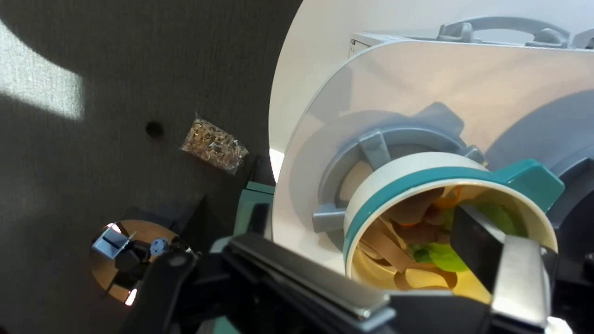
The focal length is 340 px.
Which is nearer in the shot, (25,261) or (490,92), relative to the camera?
(490,92)

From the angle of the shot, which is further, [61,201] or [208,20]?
[61,201]

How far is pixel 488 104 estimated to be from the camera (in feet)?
0.814

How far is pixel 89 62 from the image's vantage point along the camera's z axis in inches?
56.06

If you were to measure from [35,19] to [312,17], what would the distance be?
1343 mm

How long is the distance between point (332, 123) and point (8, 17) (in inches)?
68.25

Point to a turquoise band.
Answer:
(441, 173)

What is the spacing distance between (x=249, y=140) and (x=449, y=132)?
4.300 ft

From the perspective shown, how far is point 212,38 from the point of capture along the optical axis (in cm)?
136.1

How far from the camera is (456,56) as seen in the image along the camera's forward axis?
235mm

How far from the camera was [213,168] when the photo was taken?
158.5cm

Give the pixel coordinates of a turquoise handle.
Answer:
[533,183]

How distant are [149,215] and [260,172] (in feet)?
2.053

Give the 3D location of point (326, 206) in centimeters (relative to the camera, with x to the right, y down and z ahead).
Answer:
(2.2, 3.0, 27.3)

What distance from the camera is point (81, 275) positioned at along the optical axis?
74.69 inches

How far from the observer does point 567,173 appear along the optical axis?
0.256m

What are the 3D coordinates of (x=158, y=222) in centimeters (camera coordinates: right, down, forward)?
(-70.2, 27.2, 171.1)

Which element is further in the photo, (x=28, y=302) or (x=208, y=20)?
(x=28, y=302)

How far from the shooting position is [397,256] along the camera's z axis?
9.32 inches
